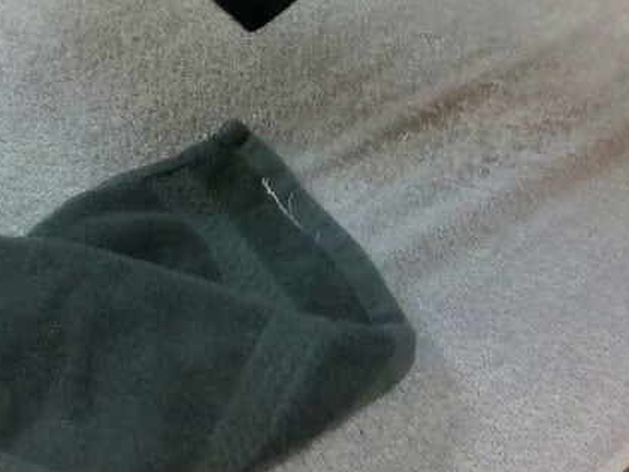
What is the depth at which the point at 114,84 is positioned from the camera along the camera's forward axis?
0.479 m

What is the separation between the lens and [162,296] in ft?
1.304

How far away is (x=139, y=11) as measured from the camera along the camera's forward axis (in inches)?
20.07

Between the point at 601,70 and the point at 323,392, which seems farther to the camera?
the point at 601,70

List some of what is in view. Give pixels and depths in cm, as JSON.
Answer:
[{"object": "folded towel", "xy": [102, 351], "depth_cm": 38.1}]

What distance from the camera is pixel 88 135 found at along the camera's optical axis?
45.8 centimetres

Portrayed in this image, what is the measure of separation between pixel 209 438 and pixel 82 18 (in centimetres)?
25.1

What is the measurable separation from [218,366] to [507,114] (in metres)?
0.230

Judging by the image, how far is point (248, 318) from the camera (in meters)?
0.405

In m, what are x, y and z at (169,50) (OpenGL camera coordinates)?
(-0.079, 0.101, -0.499)

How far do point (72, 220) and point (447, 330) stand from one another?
7.26 inches

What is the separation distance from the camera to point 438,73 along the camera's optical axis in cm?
52.5

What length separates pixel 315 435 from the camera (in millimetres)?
393

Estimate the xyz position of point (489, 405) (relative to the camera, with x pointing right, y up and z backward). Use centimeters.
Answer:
(8.0, -7.8, -41.8)

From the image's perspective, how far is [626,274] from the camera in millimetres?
472

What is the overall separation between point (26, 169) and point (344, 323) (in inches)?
6.76
